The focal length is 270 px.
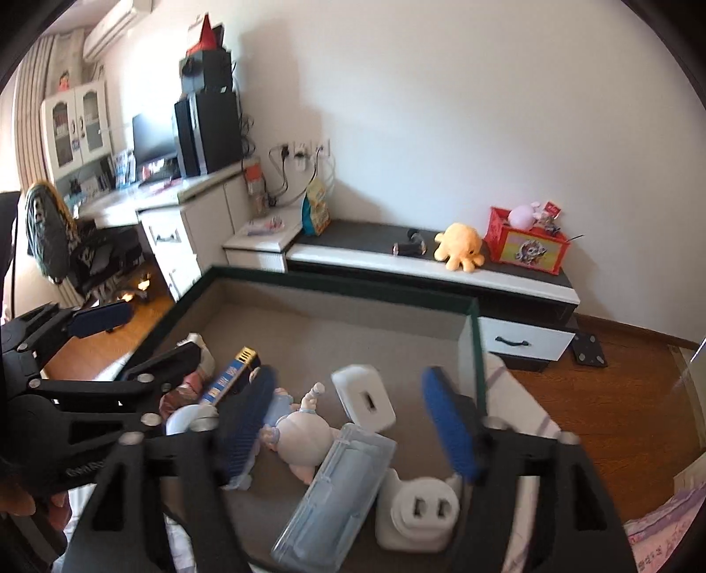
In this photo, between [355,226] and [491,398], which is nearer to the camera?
[491,398]

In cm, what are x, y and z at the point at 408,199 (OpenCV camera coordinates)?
(26.4, -44.6, 111.4)

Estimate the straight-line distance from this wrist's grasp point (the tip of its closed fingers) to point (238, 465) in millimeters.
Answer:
72

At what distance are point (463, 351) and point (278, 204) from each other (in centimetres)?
123.9

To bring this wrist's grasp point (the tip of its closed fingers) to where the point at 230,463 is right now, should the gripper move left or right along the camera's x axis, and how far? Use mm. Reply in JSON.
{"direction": "left", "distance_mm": 35}

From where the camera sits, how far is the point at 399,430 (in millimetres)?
189

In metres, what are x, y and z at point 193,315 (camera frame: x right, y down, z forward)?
(-0.162, 0.015, 0.253)

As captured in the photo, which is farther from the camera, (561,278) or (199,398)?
(561,278)

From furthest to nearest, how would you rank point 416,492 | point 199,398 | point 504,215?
point 504,215 → point 199,398 → point 416,492

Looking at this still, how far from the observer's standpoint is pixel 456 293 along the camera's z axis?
36.04 inches

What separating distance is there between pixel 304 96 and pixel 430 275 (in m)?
0.93

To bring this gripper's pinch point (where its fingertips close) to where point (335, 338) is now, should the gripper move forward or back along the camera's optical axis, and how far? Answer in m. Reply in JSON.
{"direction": "forward", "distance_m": 0.136}

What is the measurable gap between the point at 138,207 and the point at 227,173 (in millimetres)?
414

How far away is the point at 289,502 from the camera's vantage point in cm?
14.5

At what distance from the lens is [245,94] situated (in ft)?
3.09

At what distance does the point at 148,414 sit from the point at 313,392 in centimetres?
11.3

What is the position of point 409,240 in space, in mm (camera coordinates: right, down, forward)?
(243, -241, 1041)

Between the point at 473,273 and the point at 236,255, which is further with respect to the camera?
the point at 236,255

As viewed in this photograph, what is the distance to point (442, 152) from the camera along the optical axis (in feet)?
3.10

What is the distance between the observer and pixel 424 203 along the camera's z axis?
43.52 inches

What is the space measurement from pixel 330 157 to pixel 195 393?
3.750 ft

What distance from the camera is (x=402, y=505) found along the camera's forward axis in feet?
0.34

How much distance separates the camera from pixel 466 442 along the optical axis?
6.5 cm

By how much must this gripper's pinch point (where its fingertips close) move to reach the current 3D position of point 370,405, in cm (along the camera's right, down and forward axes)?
(1.4, 3.5, 4.8)

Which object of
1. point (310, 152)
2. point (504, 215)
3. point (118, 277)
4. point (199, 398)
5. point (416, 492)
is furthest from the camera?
point (118, 277)

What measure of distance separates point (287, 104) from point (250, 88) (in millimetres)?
225

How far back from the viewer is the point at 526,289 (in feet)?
2.70
